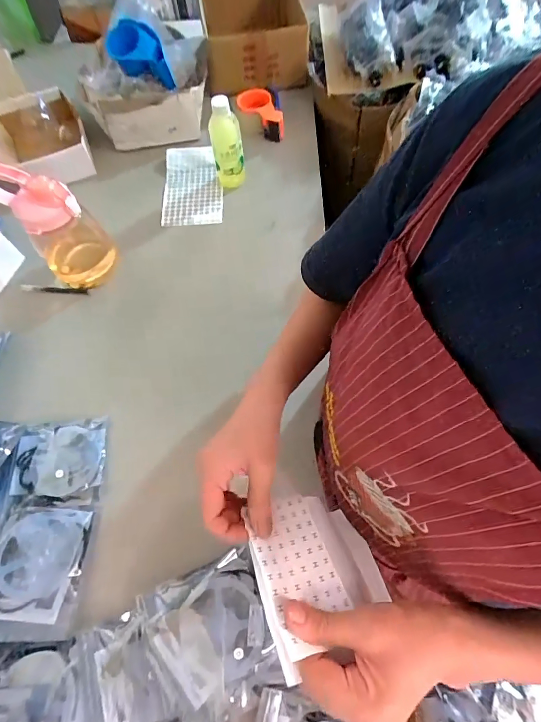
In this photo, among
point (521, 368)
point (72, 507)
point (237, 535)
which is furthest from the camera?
point (72, 507)

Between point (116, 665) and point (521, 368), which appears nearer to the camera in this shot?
point (521, 368)

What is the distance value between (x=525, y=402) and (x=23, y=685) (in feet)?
1.96

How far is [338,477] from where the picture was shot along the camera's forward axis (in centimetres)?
35.4

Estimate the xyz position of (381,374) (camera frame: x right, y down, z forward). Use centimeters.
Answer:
(8.4, 1.0, 26.8)

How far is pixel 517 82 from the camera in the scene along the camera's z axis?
8.02 inches

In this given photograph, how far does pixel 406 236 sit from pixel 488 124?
74 mm

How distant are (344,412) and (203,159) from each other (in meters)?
0.72

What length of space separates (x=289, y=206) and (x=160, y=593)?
31.29 inches

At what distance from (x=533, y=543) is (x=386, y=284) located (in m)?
0.18

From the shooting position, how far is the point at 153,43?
79.1 centimetres

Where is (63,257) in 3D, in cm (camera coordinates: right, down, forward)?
(-38.2, -19.0, 65.4)

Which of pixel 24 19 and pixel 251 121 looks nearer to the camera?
pixel 251 121

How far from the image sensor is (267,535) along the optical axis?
329 millimetres

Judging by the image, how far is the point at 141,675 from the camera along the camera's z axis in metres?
0.41

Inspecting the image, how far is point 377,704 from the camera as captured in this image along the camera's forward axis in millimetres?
233

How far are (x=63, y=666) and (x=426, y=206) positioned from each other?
24.40 inches

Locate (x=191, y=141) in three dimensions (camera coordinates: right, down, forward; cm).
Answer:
(-18.5, -51.9, 83.7)

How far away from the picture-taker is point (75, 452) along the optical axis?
53.2 cm

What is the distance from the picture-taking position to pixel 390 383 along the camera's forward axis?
0.861 feet

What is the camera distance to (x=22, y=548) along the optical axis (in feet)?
1.53

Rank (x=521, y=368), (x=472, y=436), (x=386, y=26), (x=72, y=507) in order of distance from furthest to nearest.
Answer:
(x=386, y=26) → (x=72, y=507) → (x=472, y=436) → (x=521, y=368)

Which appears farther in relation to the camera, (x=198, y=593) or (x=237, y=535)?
(x=198, y=593)
